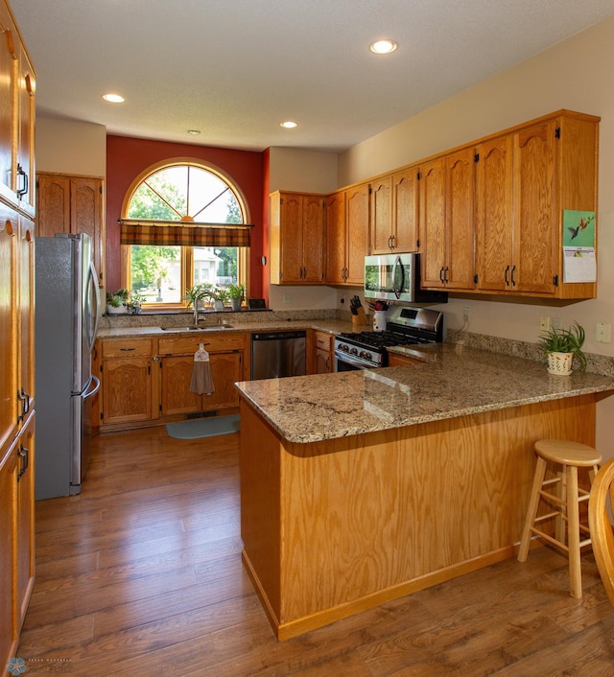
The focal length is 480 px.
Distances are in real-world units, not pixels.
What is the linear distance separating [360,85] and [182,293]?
2.90 metres

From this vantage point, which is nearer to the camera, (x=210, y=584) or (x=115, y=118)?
(x=210, y=584)

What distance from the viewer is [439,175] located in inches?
134

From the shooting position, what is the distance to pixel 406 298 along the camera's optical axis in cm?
375

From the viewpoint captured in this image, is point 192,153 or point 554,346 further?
point 192,153

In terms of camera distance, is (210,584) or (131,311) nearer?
(210,584)

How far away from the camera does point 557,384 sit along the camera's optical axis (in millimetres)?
2428

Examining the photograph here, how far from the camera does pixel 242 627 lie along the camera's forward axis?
1954 millimetres

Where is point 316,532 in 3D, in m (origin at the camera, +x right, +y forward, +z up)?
(0.04, 1.94, -0.78)

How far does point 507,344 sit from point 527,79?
1.70 m

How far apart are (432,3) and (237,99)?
1799mm

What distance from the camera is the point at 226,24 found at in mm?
2676

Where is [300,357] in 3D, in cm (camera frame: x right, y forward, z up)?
(-6, 501, -19)

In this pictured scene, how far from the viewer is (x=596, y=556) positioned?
3.68 feet

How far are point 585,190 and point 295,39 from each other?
72.7 inches

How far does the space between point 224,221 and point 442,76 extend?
9.49 ft

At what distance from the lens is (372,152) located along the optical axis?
4801 millimetres

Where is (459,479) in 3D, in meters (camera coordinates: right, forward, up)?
(0.71, 2.24, -0.66)

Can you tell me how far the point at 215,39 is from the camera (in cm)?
285

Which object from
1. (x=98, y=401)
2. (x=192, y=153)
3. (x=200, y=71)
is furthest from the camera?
(x=192, y=153)

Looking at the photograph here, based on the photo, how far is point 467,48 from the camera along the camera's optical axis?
2.90m

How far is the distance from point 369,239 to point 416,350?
133cm

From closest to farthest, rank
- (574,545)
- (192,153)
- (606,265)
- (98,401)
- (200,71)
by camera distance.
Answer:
(574,545)
(606,265)
(200,71)
(98,401)
(192,153)
